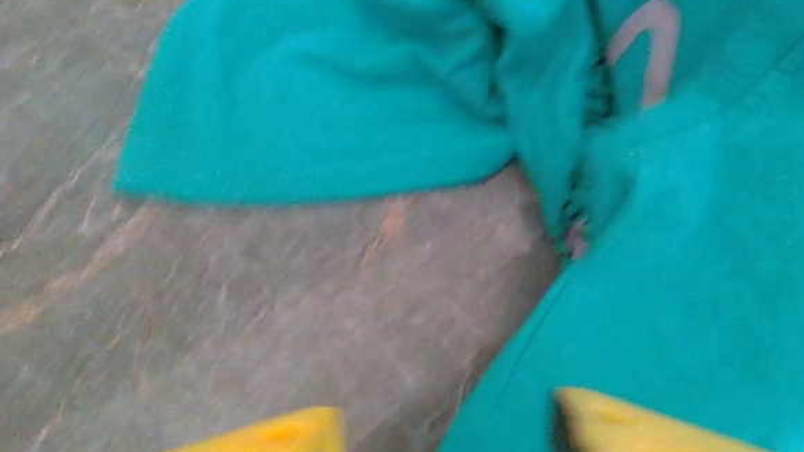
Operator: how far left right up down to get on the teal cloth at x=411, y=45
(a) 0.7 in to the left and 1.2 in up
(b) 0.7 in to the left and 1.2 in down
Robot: (a) 0.7 in to the left and 1.2 in up
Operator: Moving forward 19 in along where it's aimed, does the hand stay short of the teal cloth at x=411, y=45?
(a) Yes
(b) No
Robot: (b) No
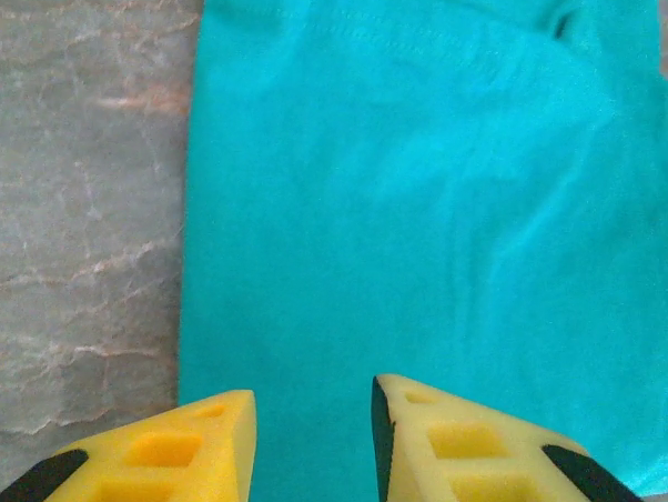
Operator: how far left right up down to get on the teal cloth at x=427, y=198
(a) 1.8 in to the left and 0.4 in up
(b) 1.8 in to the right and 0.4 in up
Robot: (b) 1.8 in to the right and 0.4 in up
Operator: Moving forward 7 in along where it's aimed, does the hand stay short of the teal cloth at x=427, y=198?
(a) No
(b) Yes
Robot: (a) No
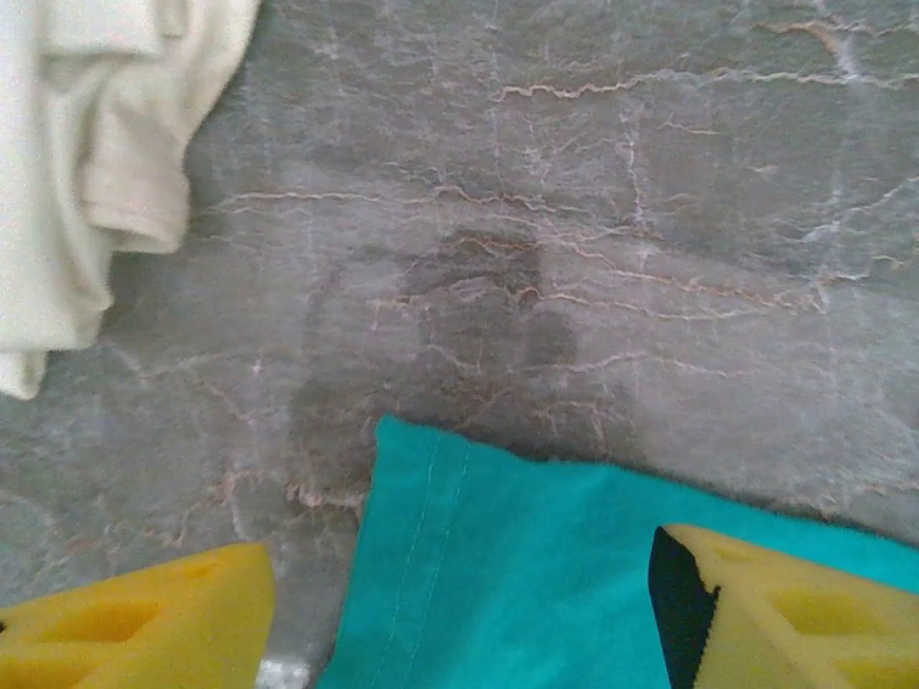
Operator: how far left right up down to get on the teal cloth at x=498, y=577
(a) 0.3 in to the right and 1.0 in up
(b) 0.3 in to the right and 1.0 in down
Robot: (b) 0.3 in to the right and 1.0 in down
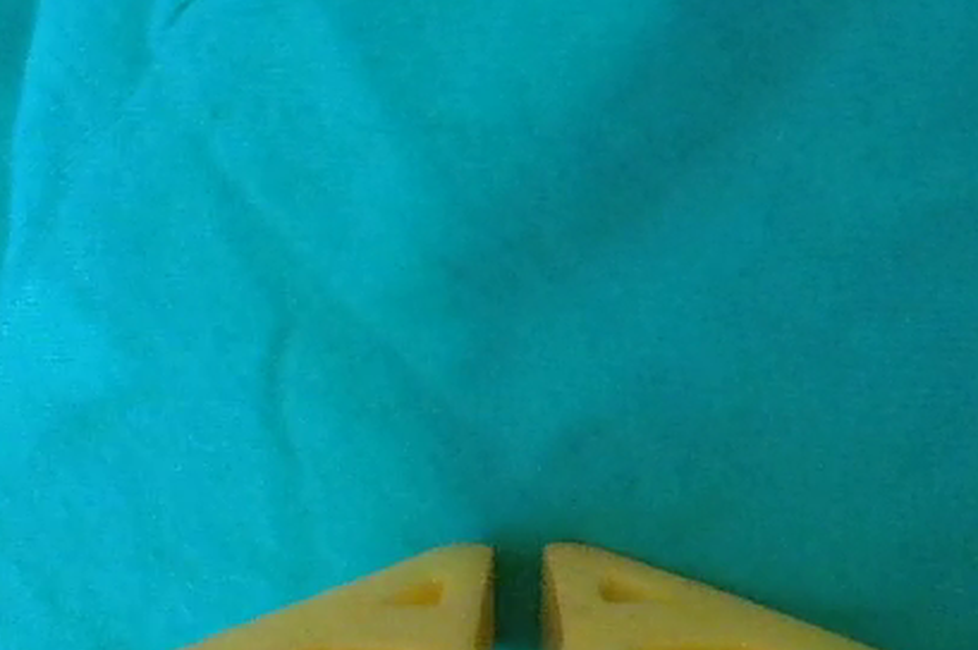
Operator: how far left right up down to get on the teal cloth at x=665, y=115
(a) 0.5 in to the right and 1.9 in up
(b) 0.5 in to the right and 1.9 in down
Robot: (a) 0.5 in to the right and 1.9 in up
